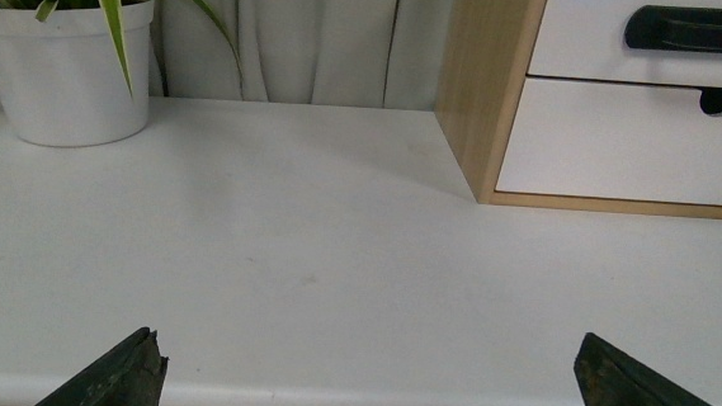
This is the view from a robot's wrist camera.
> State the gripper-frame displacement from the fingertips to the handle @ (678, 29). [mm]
Should be 242 mm right, 30 mm up and 300 mm forward.
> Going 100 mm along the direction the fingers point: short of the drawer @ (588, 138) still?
Yes
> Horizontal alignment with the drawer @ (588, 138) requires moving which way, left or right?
Right for the drawer @ (588, 138).
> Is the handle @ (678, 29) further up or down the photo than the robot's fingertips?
The handle @ (678, 29) is further up in the photo.
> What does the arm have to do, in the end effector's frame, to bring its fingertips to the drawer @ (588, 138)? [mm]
The hand-frame displacement from the fingertips to the drawer @ (588, 138) is 216 mm right, 56 mm down and 329 mm forward.
